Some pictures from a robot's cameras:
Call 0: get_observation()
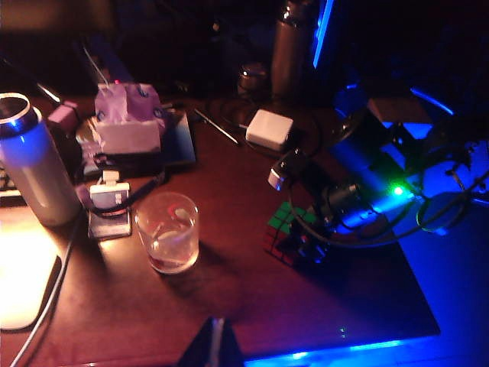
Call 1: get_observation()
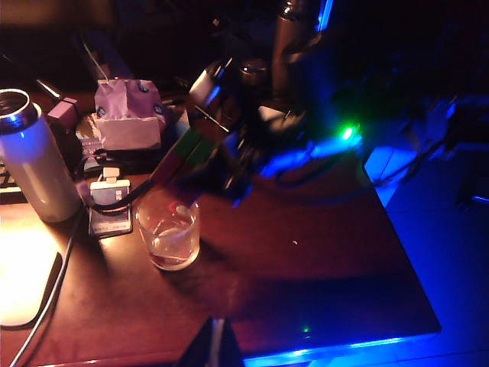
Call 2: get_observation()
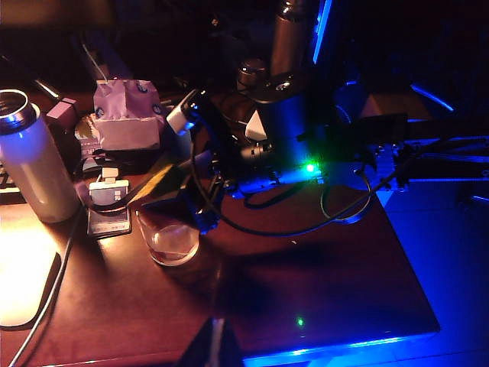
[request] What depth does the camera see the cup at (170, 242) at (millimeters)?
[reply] Maybe 453 mm.
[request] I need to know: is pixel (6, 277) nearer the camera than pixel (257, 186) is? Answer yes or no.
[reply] No.
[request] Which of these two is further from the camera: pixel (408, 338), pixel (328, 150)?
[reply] The farther one is pixel (408, 338).
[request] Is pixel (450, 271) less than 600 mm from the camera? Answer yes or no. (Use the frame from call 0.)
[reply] No.
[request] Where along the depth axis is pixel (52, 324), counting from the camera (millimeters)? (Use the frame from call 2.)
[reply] Looks like 436 mm.
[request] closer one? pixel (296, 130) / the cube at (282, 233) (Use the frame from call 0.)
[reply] The cube at (282, 233) is nearer.
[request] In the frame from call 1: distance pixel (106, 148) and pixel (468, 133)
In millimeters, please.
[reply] About 530 mm apart.
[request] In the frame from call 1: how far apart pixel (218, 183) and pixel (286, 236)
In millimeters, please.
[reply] 216 mm or so.
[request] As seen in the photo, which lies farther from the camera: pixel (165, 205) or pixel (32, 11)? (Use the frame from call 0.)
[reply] pixel (32, 11)
